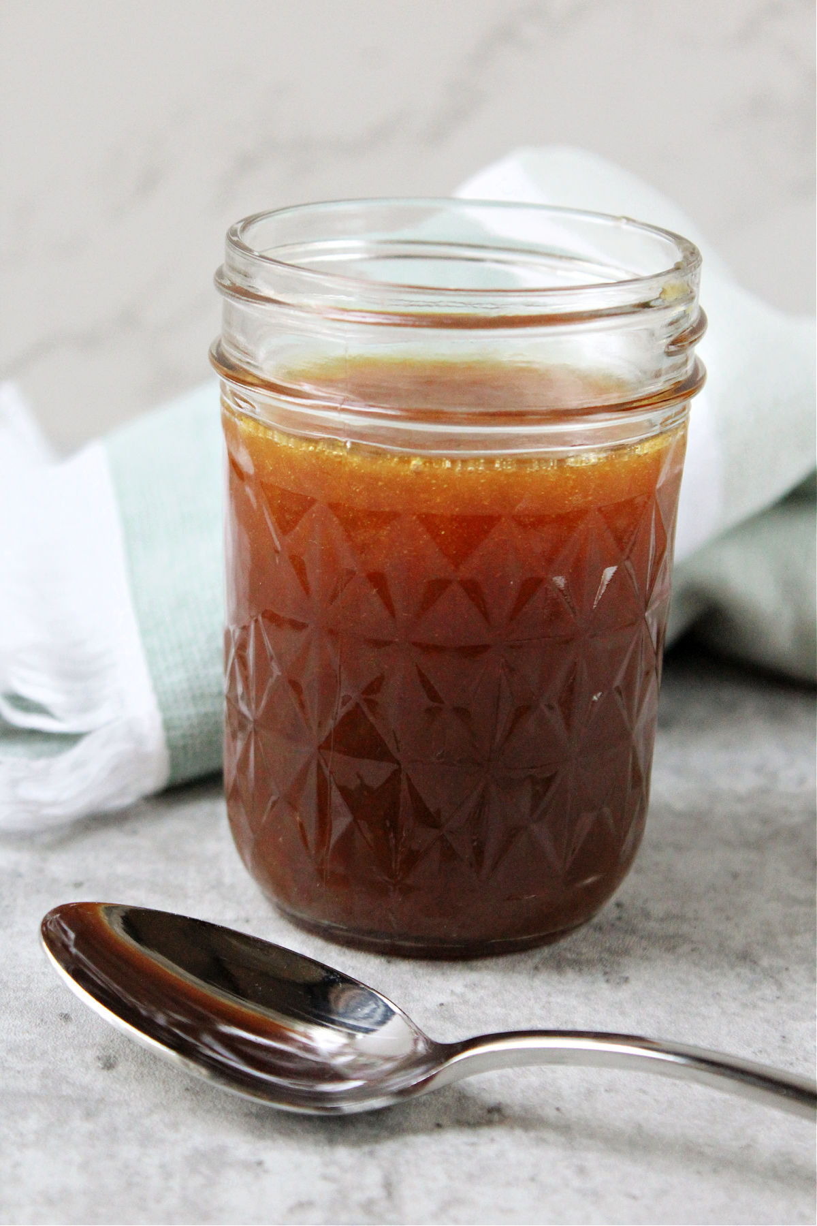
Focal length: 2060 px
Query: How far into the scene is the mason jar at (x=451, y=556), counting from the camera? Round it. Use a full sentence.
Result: The image puts the mason jar at (x=451, y=556) at a depth of 29cm.
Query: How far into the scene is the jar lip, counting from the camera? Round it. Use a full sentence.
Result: The image puts the jar lip at a depth of 28cm.
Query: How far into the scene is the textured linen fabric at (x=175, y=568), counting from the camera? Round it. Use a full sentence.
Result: The image puts the textured linen fabric at (x=175, y=568) at a depth of 37cm.
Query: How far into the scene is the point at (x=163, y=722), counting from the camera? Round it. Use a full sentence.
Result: The image puts the point at (x=163, y=722) at a depth of 36cm.
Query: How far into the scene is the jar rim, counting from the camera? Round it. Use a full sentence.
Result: The image puts the jar rim at a depth of 28cm.
